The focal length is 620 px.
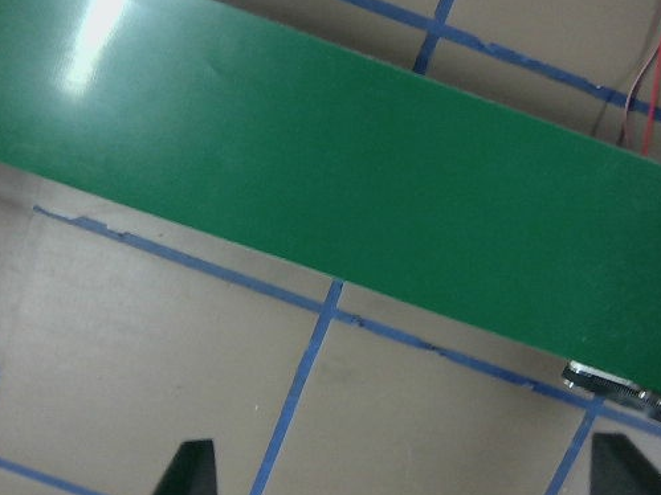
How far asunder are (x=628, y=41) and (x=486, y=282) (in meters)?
0.21

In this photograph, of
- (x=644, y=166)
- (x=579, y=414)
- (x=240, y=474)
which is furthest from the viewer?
(x=240, y=474)

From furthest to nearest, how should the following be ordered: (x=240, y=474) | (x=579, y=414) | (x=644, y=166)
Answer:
(x=240, y=474), (x=579, y=414), (x=644, y=166)

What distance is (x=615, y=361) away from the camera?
424 mm

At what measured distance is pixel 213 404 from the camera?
536 millimetres

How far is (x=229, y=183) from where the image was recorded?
41.6 cm

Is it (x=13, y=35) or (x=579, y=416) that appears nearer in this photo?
(x=13, y=35)

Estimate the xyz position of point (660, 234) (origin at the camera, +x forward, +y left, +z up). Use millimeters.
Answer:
(404, -221, 8)

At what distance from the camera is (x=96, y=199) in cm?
50.2

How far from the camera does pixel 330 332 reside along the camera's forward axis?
514 mm

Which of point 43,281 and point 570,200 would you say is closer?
point 570,200

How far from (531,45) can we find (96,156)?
322 millimetres

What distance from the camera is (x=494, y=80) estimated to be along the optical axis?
457 millimetres

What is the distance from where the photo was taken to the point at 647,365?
42.3 cm

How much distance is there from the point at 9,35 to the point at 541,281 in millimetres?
389

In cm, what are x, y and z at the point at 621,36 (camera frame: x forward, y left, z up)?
(44.4, -21.6, 15.7)

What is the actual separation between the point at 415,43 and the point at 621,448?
377 millimetres

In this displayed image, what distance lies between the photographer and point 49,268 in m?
0.52

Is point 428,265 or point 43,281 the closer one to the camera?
point 428,265

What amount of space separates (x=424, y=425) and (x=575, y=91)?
11.72 inches

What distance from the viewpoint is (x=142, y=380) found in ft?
1.76

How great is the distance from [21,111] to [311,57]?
0.20 metres

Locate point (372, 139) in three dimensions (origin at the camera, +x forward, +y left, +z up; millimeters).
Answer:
(404, -28, 71)
